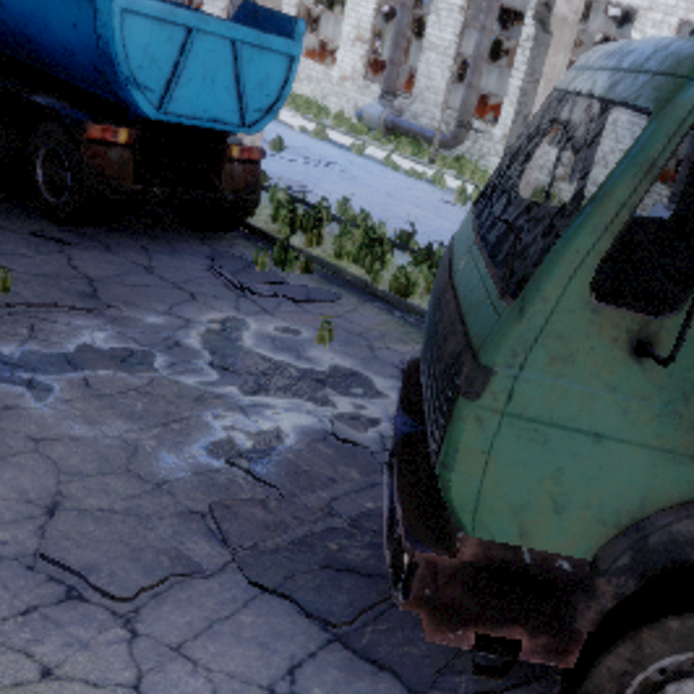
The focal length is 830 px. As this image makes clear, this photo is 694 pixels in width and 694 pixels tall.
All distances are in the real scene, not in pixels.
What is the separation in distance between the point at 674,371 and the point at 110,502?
165 inches

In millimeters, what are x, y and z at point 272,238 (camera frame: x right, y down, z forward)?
(-1039, -1609, 14443)

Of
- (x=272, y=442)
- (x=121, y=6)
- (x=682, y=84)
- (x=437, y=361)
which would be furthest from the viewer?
(x=121, y=6)

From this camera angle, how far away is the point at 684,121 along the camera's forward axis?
311 cm

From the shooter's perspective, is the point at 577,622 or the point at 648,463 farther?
the point at 577,622

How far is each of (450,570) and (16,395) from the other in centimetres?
485

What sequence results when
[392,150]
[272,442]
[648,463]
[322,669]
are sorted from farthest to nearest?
[392,150]
[272,442]
[322,669]
[648,463]

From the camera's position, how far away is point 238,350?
9.53 m

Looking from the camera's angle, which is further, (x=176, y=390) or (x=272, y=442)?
(x=176, y=390)

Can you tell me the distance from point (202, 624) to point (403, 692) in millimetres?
1256

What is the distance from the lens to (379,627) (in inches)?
205

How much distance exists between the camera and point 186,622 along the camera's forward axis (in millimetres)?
5030

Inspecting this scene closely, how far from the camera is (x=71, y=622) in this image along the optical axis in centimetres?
489

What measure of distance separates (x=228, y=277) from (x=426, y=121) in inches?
1050

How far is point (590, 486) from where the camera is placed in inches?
140

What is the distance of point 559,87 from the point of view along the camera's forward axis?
536 centimetres

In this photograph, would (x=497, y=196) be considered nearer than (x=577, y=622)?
No

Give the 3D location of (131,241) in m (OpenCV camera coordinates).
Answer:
(-2.76, -1.30, 12.67)

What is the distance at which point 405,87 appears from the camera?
40.9 metres

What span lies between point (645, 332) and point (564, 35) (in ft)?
33.6

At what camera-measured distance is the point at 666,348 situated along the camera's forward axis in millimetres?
3341

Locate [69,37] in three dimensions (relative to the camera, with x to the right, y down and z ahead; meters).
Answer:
(-3.19, -3.62, 12.02)

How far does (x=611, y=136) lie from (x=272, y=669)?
97.2 ft
